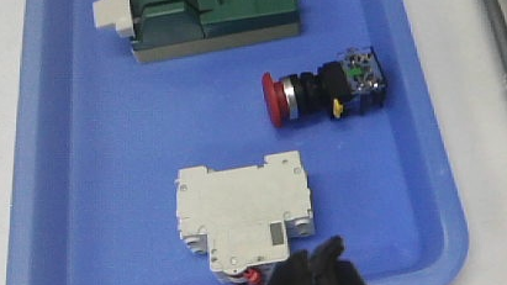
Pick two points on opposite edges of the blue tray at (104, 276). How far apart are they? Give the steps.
Physical size ≈ 25.6 cm
Edges: (17, 148), (421, 78)
Size in pixels = sqrt((421 - 17)^2 + (148 - 78)^2) = 410 px
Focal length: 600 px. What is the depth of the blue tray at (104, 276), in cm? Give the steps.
Distance = focal length * physical size / size in pixels = 600 * 25.6 / 410 = 37.5 cm
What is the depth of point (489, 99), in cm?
40.9
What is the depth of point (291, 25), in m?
0.424
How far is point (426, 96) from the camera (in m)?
0.376
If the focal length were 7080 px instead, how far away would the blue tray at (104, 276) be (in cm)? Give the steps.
Distance = focal length * physical size / size in pixels = 7080 * 25.6 / 410 = 442.1 cm
